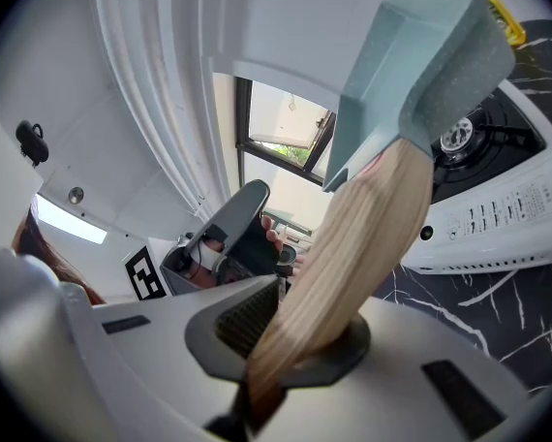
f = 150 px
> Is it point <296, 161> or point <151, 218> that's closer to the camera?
Point <296, 161>.
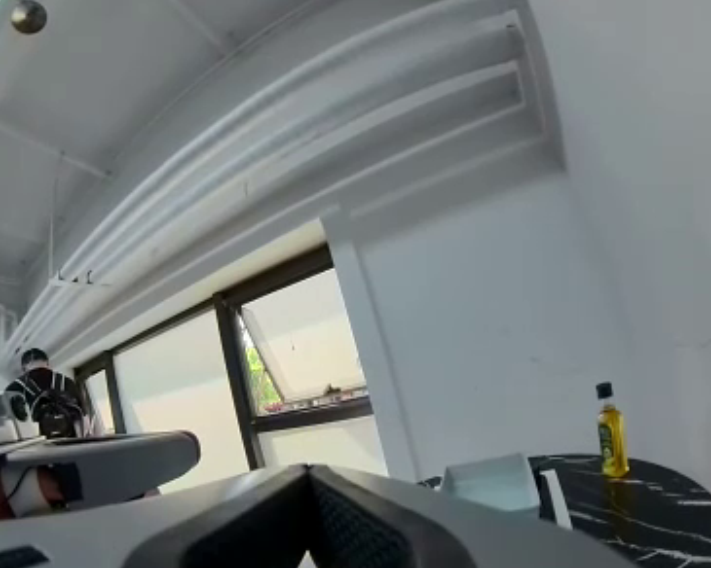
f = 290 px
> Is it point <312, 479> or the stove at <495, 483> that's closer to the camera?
Point <312, 479>.
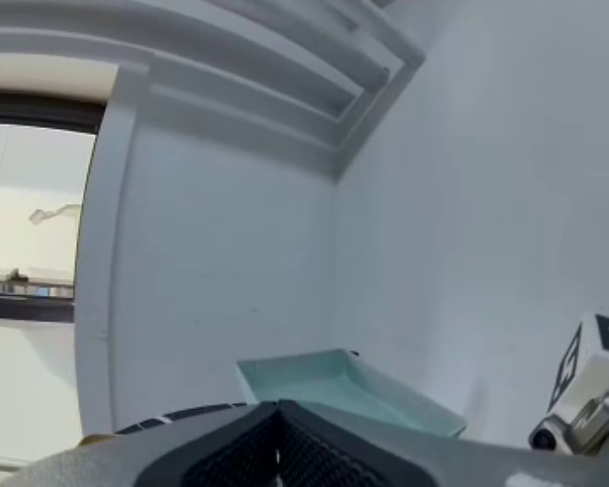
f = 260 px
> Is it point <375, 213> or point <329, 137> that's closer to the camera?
Point <375, 213>.
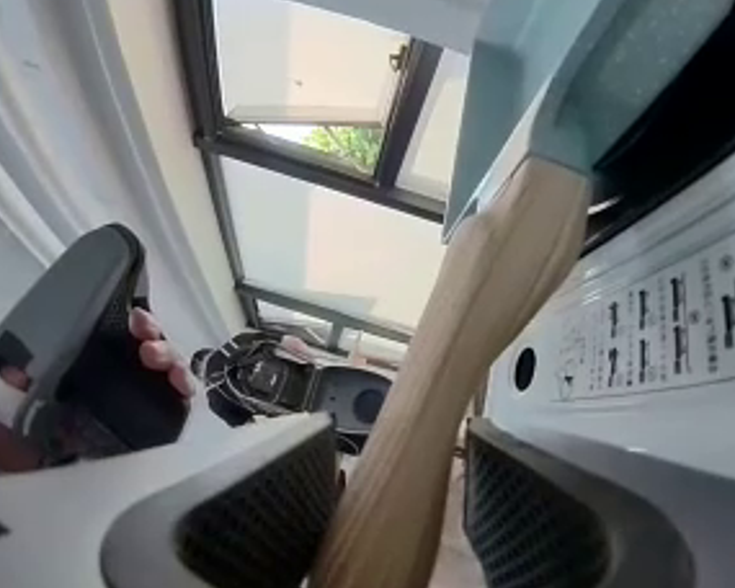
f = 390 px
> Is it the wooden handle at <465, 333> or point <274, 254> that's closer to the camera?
The wooden handle at <465, 333>.
